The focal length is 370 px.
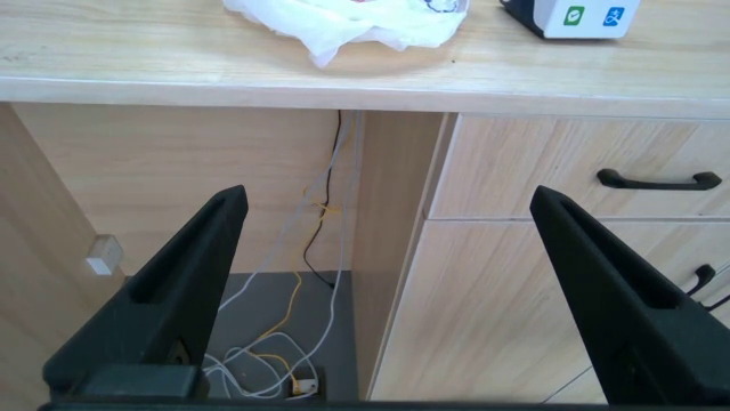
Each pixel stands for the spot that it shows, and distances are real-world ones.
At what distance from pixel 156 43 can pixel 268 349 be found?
1009mm

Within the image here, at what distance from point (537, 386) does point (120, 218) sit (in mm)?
1192

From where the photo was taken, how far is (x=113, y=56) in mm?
291

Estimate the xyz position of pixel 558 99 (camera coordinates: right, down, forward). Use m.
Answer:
(0.153, -0.091, 0.299)

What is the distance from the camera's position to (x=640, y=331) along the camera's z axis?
7.9 centimetres

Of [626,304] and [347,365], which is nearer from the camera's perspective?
[626,304]

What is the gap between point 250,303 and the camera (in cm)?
123.3

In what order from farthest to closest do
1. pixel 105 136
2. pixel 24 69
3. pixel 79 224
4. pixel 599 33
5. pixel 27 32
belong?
pixel 79 224, pixel 105 136, pixel 599 33, pixel 27 32, pixel 24 69

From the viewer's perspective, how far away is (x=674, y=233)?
18.02 inches

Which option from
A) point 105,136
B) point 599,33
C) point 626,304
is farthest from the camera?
point 105,136

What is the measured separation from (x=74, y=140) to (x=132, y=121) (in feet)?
0.52

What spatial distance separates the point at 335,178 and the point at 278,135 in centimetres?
19.4

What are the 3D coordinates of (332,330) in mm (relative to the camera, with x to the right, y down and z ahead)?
(-104, 367, 1190)

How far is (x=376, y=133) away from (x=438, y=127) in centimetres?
37.1

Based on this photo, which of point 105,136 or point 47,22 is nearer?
point 47,22

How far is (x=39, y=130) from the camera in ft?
2.79

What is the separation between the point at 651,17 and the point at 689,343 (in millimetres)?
533

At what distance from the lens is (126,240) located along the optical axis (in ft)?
3.76

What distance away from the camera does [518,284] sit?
0.52 m

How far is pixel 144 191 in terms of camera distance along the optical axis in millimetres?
1005

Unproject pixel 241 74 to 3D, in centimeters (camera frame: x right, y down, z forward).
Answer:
(-9.3, -10.4, 28.0)

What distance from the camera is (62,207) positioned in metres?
0.96

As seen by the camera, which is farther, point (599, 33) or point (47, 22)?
point (599, 33)
